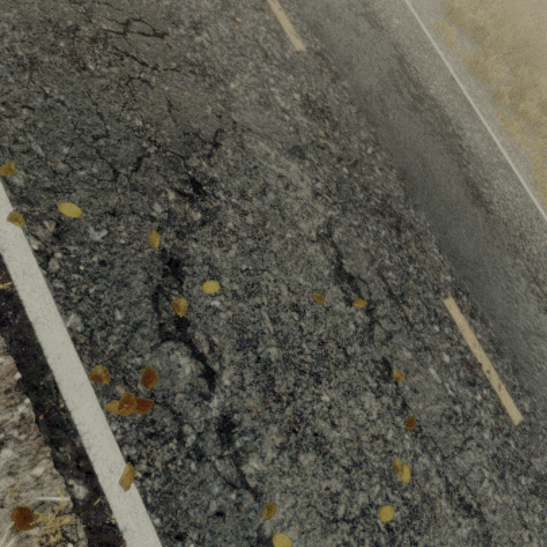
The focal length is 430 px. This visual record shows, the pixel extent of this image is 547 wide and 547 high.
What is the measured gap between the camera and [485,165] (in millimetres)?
6536

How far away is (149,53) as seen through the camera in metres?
4.28

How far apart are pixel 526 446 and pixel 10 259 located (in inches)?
194

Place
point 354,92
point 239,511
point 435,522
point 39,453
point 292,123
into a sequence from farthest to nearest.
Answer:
point 354,92
point 292,123
point 435,522
point 239,511
point 39,453

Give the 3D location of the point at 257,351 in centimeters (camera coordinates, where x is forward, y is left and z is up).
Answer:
(344, 12, -63)

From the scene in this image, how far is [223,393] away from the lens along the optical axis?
10.5ft

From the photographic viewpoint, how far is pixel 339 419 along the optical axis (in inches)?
137

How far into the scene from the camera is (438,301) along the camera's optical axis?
4579mm

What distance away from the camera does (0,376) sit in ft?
9.26

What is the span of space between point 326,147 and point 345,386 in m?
2.65

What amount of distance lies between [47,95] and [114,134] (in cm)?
55

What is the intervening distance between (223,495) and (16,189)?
101 inches

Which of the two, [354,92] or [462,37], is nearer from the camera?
[354,92]

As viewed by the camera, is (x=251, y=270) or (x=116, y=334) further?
(x=251, y=270)

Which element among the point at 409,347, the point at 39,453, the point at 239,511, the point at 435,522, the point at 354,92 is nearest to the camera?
the point at 39,453

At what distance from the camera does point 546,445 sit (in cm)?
439

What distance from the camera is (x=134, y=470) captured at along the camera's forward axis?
277 cm

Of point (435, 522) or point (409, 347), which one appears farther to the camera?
point (409, 347)

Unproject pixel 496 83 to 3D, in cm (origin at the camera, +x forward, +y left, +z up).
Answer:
(871, -462, 392)

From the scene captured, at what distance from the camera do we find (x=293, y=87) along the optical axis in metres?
5.03

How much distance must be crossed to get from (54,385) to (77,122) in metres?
2.10

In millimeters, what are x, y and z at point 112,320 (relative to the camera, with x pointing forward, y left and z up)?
(3120, 1109, -337)

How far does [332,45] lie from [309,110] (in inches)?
58.1
